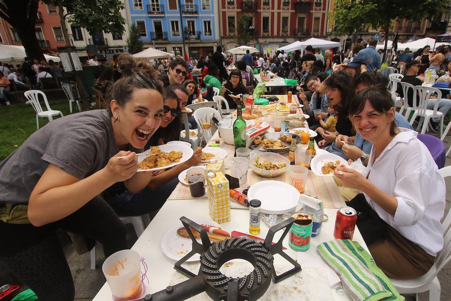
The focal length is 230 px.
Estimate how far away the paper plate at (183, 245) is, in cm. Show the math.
Opposite edges: (160, 248), (219, 225)
Real span: about 35.4 cm
Span in the image = sqrt((219 - 160)^2 + (248 - 225)^2) = 63 px
Depth = focal length * real span / span in the image = 230 * 35.4 / 63 = 129.2 cm
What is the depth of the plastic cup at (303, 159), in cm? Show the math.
Opposite edges: (307, 149), (307, 168)
Real span: about 17.6 cm
Span in the image = 168 - 149 = 19 px
Depth = focal length * real span / span in the image = 230 * 17.6 / 19 = 213.1 cm
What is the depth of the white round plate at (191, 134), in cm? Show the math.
Opposite edges: (180, 133), (196, 132)
Real span: about 30.4 cm
Span in the image = sqrt((196 - 180)^2 + (133 - 132)^2) = 16 px
Depth = focal length * real span / span in the image = 230 * 30.4 / 16 = 437.0 cm
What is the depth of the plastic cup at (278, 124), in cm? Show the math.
Opposite edges: (278, 115), (278, 131)
Real span: about 23.5 cm
Span in the image = 131 - 115 = 16 px
Depth = focal length * real span / span in the image = 230 * 23.5 / 16 = 337.8 cm
